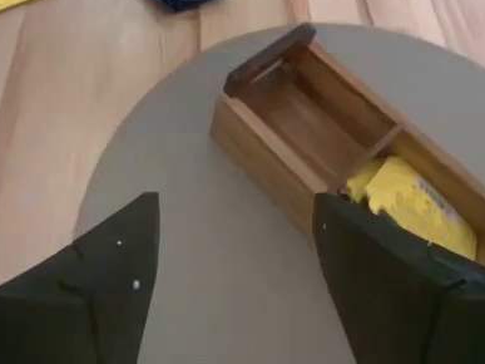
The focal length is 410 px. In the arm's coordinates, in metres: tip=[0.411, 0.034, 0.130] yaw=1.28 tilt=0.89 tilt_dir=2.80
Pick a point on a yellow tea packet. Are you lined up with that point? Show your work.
Yellow tea packet: pixel (417, 195)
Where the gripper would land if it went straight down: (207, 296)
Error right in the image: about 0.111 m
Error up in the image: about 0.046 m
Image right, in the arm's axes = (cos(yaw), sin(yaw)) = (cos(1.28), sin(1.28)) = (0.287, 0.958)
Image up, in the arm's axes = (-sin(yaw), cos(yaw)) = (-0.958, 0.287)
Move = error right * image right + error up * image up = 0.111 * (0.287, 0.958) + 0.046 * (-0.958, 0.287) = (-0.012, 0.120) m
New position = tip + move = (0.411, 0.034) + (-0.012, 0.120) = (0.399, 0.154) m
Distance to move = sqrt((-0.012)^2 + 0.120^2) = 0.121 m
Lined up (within 0.02 m)? 0.121 >= 0.02, so no
